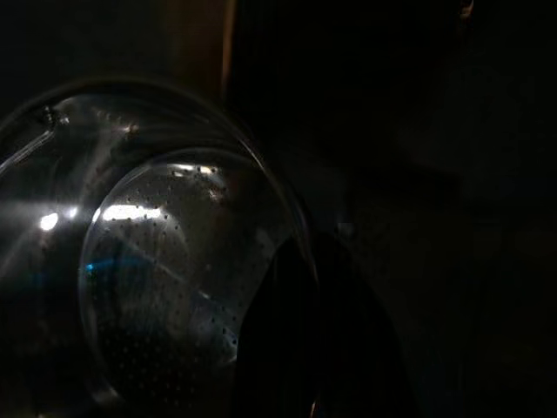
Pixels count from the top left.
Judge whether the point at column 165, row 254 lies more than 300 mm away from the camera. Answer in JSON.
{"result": false}
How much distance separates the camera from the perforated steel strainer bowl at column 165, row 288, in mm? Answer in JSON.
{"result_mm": 160}
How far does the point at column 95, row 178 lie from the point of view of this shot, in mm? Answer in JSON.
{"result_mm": 162}
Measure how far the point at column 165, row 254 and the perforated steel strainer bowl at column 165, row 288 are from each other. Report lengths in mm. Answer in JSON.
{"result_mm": 16}
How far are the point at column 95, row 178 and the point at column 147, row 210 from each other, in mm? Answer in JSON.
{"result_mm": 28}
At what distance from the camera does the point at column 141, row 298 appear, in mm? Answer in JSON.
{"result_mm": 165}
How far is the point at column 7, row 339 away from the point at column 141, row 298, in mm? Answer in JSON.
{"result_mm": 66}
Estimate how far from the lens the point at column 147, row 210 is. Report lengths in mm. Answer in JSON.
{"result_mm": 162}
